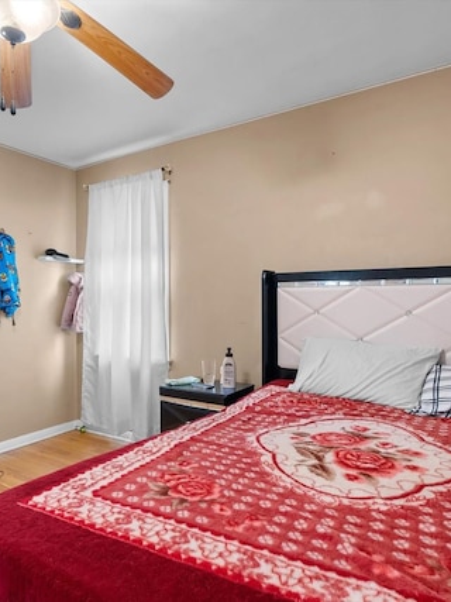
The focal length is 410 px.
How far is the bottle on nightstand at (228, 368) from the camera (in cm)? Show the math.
Edge pixels: (228, 347), (227, 390)
Physical size ≈ 30.5 cm
Size in the image = √((228 − 227)² + (390 − 347)²) = 43 px
Distance = focal length × physical size ÷ size in the image = 410 × 30.5 ÷ 43 = 290.8 cm
